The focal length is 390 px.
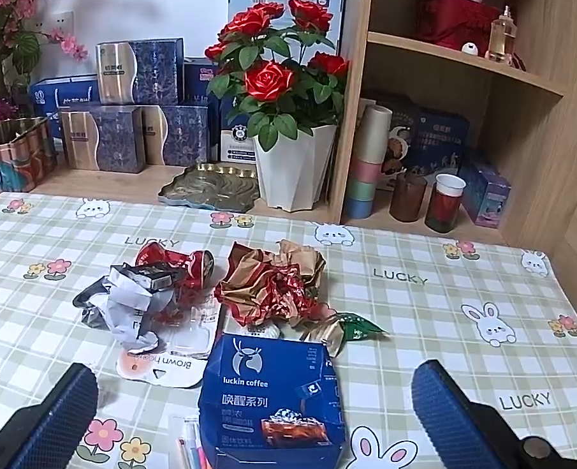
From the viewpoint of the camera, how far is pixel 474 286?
0.616 m

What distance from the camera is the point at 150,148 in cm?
95.1

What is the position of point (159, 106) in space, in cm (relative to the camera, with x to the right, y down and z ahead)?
(-30.8, -31.5, 88.1)

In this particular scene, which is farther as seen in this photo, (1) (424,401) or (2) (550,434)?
(2) (550,434)

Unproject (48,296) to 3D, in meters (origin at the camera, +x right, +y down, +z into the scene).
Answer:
(-0.347, 0.086, 0.487)

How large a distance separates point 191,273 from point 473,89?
876mm

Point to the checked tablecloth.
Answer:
(447, 360)

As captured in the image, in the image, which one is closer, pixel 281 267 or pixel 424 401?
pixel 424 401

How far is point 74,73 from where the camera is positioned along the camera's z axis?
3.265ft

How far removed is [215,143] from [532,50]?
0.812m

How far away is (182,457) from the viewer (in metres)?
0.325

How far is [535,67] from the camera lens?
2.213ft

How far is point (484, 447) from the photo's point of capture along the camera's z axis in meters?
0.071

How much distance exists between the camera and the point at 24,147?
775 millimetres

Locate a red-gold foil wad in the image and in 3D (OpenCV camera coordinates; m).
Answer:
(272, 290), at (-0.019, 0.067, 0.474)

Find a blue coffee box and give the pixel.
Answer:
(273, 411)

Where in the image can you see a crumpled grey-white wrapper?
(129, 305)

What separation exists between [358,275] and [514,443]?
1.785ft

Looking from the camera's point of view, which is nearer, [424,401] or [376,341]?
[424,401]

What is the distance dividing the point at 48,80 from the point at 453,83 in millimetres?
1153

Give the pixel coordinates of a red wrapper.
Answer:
(180, 261)

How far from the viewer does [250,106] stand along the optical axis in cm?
66.1
